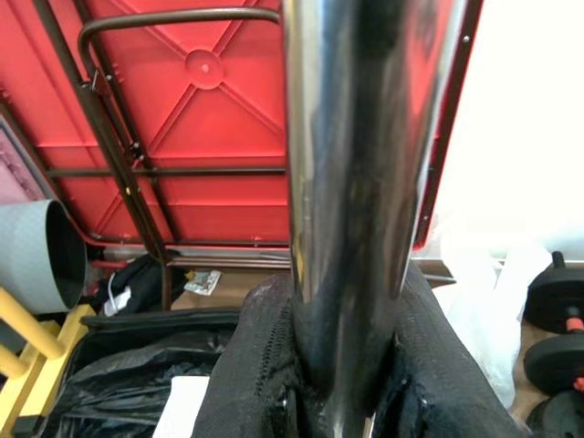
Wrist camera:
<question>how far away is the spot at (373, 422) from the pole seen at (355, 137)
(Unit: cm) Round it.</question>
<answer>About 5cm, straight-line.</answer>
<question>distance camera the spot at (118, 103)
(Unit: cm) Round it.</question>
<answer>About 67cm from the camera.</answer>
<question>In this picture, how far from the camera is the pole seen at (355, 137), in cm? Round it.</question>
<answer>It's 6cm away.</answer>
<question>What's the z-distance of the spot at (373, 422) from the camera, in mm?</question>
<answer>Somewhere near 71mm.</answer>
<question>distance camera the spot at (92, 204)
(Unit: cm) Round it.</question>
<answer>88cm or so.</answer>
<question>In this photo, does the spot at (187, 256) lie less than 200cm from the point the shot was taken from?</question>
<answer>Yes.</answer>
